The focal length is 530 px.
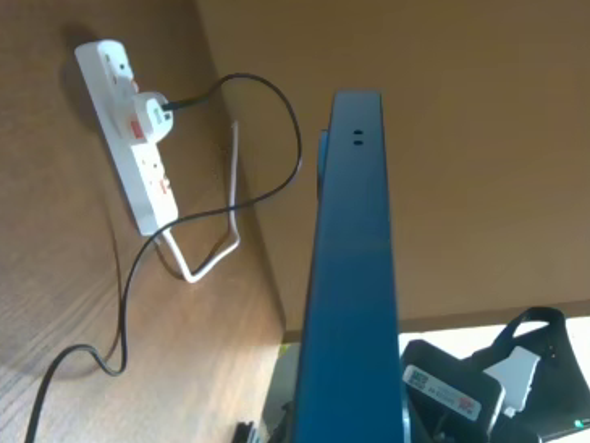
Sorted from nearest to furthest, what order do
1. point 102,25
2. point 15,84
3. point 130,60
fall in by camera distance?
point 15,84, point 102,25, point 130,60

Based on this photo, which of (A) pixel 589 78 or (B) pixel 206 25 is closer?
(A) pixel 589 78

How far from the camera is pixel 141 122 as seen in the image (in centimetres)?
54.6

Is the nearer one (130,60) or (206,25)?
(130,60)

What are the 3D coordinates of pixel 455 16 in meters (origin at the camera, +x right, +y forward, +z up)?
(0.259, 0.821, 0.330)

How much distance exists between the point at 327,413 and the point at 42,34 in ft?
1.731

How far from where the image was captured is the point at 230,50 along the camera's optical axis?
0.925 m

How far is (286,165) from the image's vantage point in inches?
38.50

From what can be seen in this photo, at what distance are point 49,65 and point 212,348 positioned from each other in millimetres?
402

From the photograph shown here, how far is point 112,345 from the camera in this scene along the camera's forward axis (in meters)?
0.520

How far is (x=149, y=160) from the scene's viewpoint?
593 millimetres

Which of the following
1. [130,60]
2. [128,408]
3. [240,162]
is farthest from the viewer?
[240,162]

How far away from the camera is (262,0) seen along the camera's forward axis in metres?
0.883

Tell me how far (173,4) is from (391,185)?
1.507 feet

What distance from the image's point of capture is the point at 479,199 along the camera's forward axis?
0.921m

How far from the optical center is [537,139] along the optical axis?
859 mm

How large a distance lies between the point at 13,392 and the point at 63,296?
9.0 centimetres

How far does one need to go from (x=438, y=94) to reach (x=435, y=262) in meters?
0.320

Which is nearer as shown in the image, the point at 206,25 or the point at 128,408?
the point at 128,408

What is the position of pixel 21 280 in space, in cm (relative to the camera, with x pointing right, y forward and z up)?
(-20.5, 42.7, -4.5)

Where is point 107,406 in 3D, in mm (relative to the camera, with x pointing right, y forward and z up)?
(-167, 497, -167)

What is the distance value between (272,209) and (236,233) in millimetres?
145

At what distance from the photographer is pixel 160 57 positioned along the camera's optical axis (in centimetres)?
73.1
